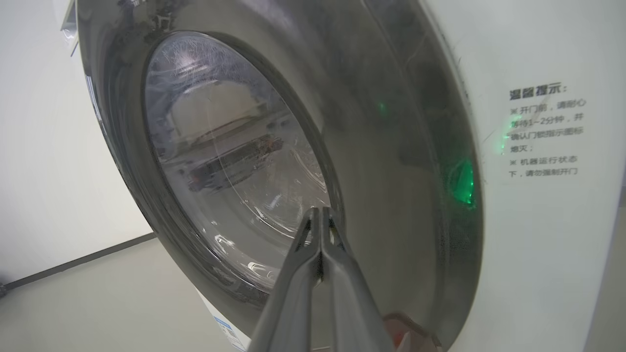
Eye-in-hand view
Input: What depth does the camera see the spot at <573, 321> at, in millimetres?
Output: about 144 millimetres
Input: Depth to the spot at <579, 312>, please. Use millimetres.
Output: about 140 millimetres
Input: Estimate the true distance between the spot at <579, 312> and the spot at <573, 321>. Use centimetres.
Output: about 0.9 centimetres
